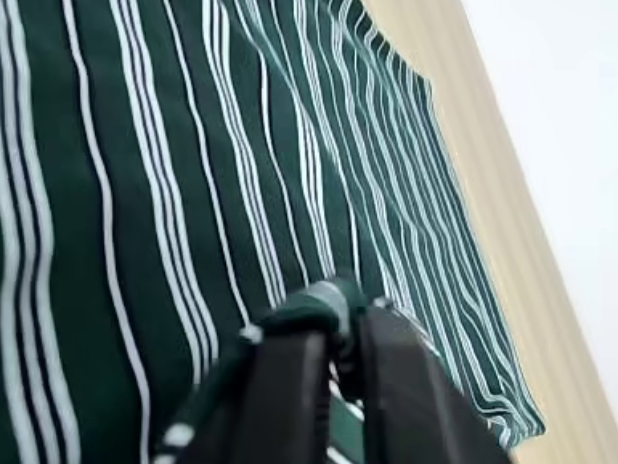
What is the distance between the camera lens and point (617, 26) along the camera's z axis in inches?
27.21

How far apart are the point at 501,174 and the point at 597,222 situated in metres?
0.170

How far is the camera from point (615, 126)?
685 mm

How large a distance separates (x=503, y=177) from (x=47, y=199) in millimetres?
608

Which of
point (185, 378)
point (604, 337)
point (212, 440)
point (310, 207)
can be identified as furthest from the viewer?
point (604, 337)

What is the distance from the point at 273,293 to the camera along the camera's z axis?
176 millimetres

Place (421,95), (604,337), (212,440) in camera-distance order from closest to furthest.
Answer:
(212,440)
(421,95)
(604,337)

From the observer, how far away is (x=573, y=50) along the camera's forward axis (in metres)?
0.715

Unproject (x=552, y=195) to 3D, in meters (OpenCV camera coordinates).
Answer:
(0.351, -0.051, 0.717)

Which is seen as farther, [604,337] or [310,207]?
[604,337]

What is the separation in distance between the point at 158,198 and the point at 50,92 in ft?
0.133

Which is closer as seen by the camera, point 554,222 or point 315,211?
point 315,211

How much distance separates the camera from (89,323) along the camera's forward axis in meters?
0.125

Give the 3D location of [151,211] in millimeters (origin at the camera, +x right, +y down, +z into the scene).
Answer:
(-49, -6, 151)

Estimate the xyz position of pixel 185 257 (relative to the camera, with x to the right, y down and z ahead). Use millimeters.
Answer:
(-39, 8, 154)

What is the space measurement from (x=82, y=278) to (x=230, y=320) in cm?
4.7

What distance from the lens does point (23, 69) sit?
0.451 feet

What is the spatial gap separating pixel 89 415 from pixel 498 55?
2.604 ft

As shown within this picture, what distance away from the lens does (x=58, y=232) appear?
128 mm

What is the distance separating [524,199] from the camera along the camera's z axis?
68.8 cm

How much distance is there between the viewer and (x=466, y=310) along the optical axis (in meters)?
0.365

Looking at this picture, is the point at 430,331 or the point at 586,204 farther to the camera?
the point at 586,204
